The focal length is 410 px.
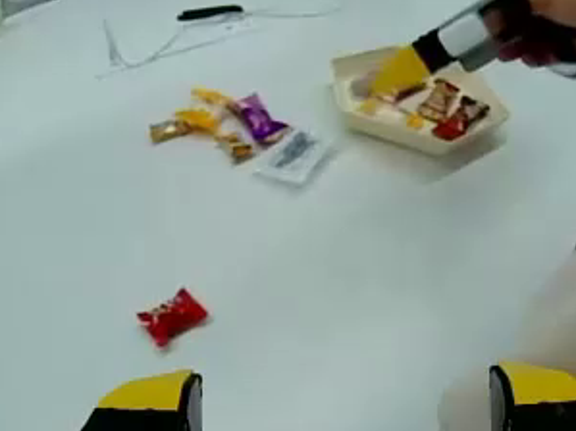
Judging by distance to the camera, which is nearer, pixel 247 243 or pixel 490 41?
pixel 490 41

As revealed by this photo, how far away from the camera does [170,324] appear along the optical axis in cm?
26.2

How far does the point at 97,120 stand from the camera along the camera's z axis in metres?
0.444

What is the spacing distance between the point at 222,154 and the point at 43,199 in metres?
0.190

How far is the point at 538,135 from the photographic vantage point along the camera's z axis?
0.428m

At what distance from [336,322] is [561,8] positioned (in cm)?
26.4

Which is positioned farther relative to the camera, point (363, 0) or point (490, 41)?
point (363, 0)

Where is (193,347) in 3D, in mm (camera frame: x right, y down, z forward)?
(-65, 89, 261)

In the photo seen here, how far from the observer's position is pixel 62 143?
41.4 centimetres

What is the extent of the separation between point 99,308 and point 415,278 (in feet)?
0.784

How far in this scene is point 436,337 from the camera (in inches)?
10.34

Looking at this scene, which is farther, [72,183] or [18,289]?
[72,183]

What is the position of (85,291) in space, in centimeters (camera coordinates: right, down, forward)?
(-15.8, 6.1, 28.8)

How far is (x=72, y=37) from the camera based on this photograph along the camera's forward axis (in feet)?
2.081

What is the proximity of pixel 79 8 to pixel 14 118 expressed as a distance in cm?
46.4

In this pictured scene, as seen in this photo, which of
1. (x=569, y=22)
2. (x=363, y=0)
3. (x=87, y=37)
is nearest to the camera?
(x=569, y=22)

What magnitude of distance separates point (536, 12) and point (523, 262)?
0.662 feet

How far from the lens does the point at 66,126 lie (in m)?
0.437

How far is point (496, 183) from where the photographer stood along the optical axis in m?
0.369

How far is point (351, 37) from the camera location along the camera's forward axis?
599 millimetres

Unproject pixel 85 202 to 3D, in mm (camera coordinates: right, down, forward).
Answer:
(-191, -8, 352)

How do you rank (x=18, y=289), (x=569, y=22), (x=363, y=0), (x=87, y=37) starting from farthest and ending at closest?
(x=363, y=0) → (x=87, y=37) → (x=18, y=289) → (x=569, y=22)

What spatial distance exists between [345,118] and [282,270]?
0.190 m
